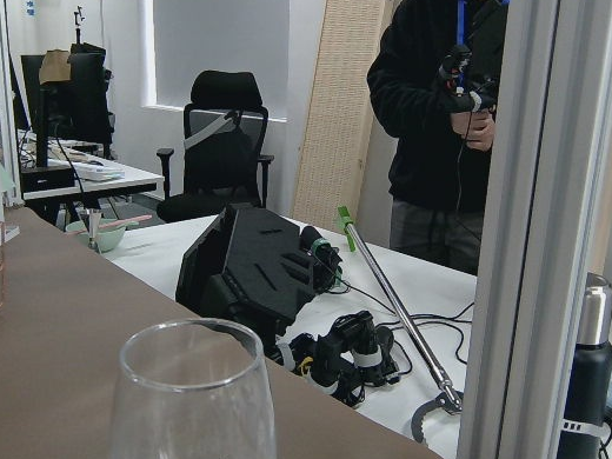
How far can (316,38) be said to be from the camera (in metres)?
2.956

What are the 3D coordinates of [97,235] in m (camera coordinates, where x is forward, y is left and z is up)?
(1.207, 0.466, -0.014)

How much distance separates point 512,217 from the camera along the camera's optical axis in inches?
14.06

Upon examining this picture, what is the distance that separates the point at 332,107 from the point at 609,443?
2.248 meters

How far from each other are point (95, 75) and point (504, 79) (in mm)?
1840

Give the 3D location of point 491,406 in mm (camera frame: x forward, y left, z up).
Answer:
(395, -132, -126)

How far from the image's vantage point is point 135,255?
1.257 metres

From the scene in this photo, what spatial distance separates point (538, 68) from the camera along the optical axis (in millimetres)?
328

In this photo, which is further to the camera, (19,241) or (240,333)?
(19,241)

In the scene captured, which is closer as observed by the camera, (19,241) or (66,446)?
(66,446)

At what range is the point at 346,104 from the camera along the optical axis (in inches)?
105.69

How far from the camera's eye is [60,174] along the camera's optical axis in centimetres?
190.5

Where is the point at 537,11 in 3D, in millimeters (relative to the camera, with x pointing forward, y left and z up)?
(323, -138, 131)

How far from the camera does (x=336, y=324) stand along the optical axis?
68.5 cm

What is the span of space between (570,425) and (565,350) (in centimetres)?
6.6

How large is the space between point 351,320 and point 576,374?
26.3 centimetres

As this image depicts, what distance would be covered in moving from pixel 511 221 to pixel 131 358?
0.249 m

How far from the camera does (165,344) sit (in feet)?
0.863

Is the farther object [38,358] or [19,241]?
[19,241]

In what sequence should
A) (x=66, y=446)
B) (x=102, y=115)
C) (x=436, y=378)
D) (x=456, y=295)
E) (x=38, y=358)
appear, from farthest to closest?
(x=102, y=115)
(x=456, y=295)
(x=436, y=378)
(x=38, y=358)
(x=66, y=446)

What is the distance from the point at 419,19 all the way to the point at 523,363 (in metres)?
1.101

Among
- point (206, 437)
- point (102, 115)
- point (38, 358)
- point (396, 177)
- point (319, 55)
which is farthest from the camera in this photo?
point (319, 55)

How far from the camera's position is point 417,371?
81.6 centimetres
